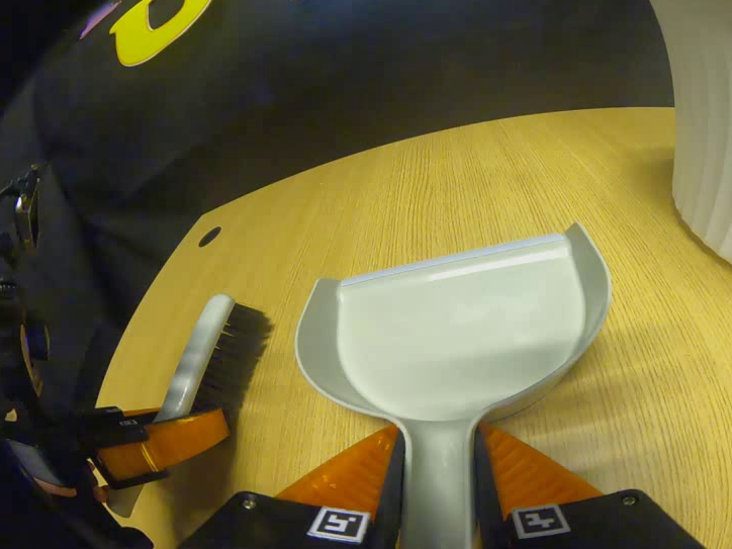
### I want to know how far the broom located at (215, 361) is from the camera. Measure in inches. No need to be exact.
10

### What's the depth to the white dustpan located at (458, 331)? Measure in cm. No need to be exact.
18

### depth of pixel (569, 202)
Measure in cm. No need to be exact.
25

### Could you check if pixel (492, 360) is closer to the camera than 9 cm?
no

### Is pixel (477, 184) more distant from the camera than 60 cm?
no

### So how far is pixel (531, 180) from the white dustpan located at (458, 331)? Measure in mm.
221

